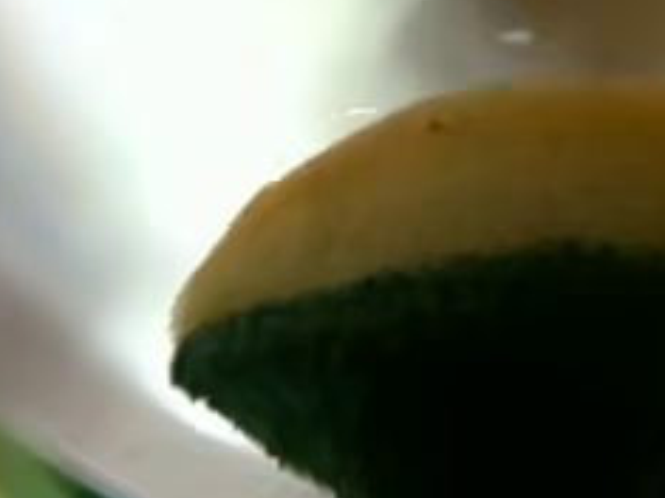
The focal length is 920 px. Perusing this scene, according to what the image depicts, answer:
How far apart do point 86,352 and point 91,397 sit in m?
0.01

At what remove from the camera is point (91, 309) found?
0.599 feet

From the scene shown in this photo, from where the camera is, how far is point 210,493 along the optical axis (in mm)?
198

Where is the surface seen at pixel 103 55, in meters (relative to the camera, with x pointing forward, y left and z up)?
(0.135, 0.031, 0.027)

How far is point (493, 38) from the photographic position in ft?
0.35

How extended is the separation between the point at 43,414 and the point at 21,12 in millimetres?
88

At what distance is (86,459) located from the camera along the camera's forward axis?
0.20 meters

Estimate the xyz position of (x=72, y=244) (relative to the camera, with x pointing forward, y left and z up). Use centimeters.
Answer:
(17.2, 4.4, 0.1)

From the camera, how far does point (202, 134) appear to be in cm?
13.8

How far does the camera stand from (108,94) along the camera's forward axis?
141mm

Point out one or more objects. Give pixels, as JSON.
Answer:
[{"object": "yellow sponge", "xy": [513, 236]}]

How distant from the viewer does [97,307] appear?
0.18 metres

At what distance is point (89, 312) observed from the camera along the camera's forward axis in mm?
184
